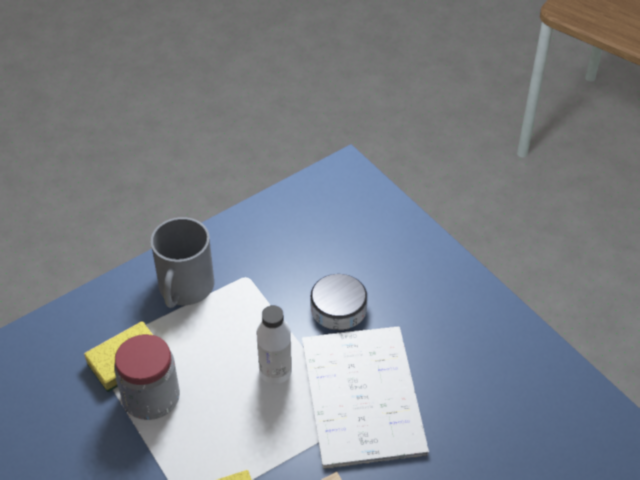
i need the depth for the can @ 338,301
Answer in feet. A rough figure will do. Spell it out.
five feet
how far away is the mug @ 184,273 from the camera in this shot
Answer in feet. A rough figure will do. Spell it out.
five feet
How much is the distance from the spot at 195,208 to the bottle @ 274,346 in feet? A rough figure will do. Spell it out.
four feet
